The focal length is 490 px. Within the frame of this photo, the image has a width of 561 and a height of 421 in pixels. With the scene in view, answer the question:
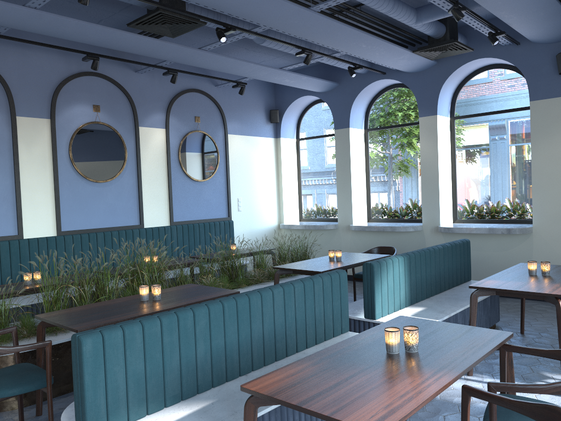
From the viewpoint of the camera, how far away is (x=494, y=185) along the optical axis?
735 centimetres

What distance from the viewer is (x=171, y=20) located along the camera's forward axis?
17.0ft

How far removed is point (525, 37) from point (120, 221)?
6160 millimetres

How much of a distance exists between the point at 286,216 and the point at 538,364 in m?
5.93

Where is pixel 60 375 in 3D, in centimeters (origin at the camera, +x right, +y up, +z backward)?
(-180, -135, -397)

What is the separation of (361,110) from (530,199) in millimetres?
3155

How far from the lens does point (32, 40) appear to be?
5673 mm

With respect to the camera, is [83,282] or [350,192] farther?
[350,192]

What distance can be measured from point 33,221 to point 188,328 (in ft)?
14.4

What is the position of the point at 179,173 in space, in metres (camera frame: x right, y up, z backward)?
(-1.63, 0.60, -7.87)

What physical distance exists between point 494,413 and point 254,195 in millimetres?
7228

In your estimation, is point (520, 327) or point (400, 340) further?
point (520, 327)

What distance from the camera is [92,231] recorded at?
22.1ft

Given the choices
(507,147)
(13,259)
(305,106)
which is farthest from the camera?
(305,106)

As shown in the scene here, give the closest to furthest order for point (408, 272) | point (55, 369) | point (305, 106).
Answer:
point (55, 369)
point (408, 272)
point (305, 106)

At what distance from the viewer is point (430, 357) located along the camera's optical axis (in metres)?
2.37

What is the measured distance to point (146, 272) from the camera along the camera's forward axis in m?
5.06

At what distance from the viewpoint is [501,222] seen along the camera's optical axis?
23.9 feet

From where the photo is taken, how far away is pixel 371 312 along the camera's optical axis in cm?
425

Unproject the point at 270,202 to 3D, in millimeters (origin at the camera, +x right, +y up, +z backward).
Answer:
(-197, 155, -9450)

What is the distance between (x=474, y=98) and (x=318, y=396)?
262 inches

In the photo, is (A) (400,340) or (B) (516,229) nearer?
(A) (400,340)

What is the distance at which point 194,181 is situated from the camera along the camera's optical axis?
8.09m
